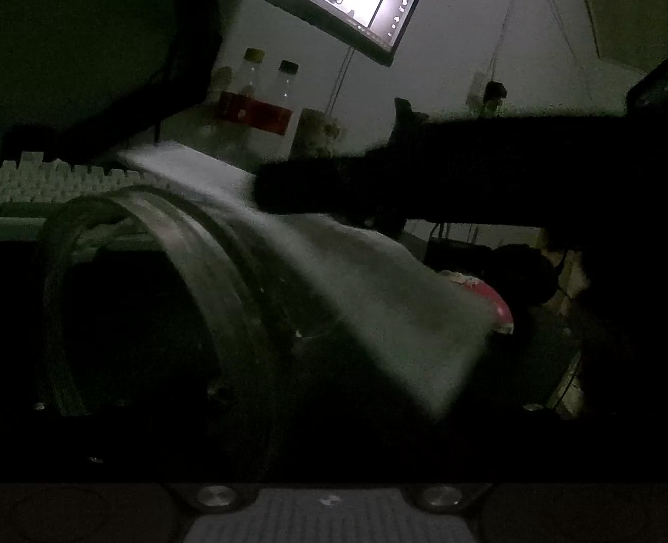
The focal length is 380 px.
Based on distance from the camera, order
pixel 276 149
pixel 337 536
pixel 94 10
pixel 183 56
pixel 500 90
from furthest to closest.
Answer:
1. pixel 500 90
2. pixel 276 149
3. pixel 183 56
4. pixel 94 10
5. pixel 337 536

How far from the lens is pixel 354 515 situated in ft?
0.174

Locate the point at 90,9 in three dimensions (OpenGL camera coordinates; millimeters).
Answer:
(-327, 362, -345)

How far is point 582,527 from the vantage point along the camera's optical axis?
4.1 centimetres

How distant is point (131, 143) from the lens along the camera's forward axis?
477mm

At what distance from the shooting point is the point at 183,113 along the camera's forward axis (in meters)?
0.514

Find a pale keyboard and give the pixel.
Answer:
[9, 188]

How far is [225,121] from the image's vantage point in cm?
56.6

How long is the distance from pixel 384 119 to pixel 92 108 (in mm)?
593

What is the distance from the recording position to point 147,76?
45.5cm

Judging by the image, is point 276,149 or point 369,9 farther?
point 276,149

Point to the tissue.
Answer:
(359, 286)

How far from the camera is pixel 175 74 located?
479 mm

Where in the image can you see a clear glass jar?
(153,296)

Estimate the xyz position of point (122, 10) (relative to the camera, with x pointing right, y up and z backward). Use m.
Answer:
(-0.290, 0.366, -0.376)

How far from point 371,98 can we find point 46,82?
0.613m

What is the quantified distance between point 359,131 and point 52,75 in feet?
1.961

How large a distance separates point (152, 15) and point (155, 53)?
6.1 centimetres

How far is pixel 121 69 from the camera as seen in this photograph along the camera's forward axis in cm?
42.4
